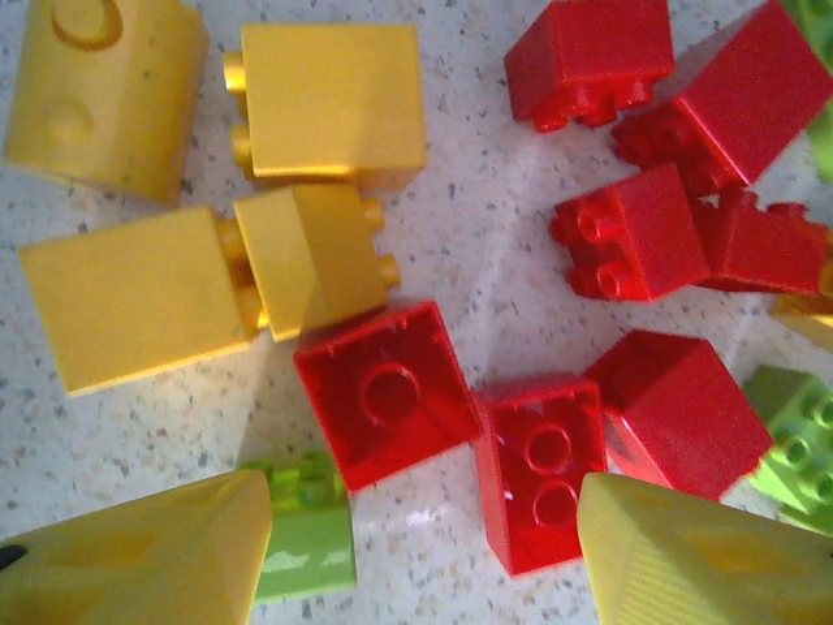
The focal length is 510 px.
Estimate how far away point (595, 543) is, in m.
0.09
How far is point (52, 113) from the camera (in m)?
0.10
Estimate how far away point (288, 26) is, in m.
0.11
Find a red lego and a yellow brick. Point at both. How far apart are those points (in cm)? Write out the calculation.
Red lego: pixel (591, 59), depth ≈ 12.2 cm
Yellow brick: pixel (328, 94), depth ≈ 11.0 cm
Difference across the image ≈ 6.3 cm
Depth difference = 12.2 − 11.0 = 1.2 cm
Straight-line distance = √(difference across the image² + depth difference²) = √(6.3² + 1.2²) = 6.4 cm
